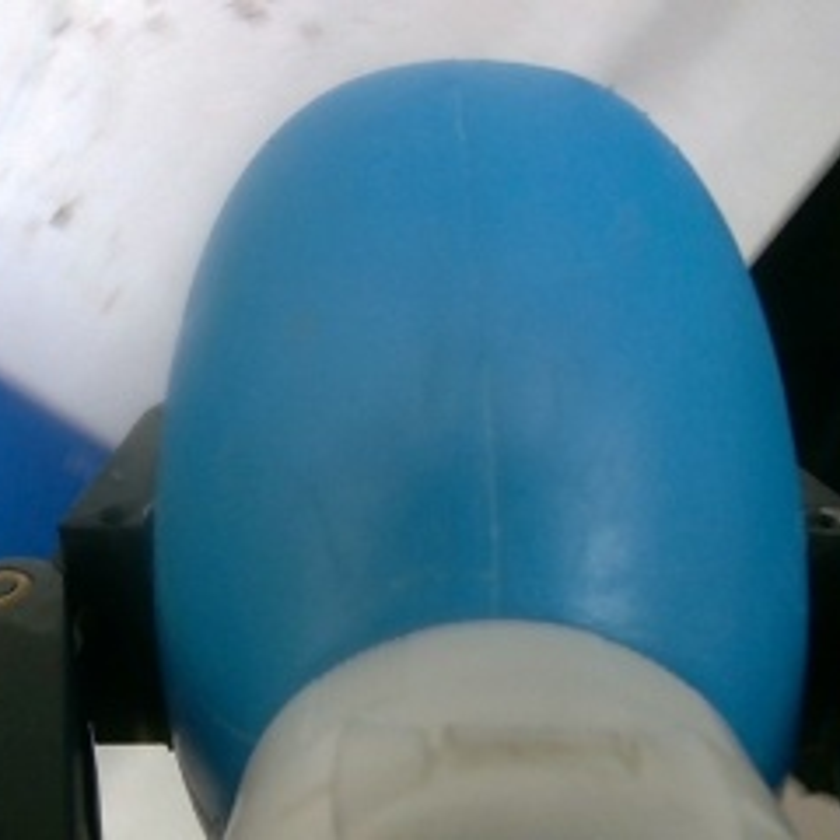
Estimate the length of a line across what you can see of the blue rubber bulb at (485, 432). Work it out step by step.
Real span ≈ 6.1 cm
Opposite edges: (162, 459), (783, 408)
Span in pixels = √((783 - 162)² + (459 - 408)²) = 623 px
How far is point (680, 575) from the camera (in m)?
0.06
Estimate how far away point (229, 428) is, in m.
0.07
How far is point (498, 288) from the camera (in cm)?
6.9
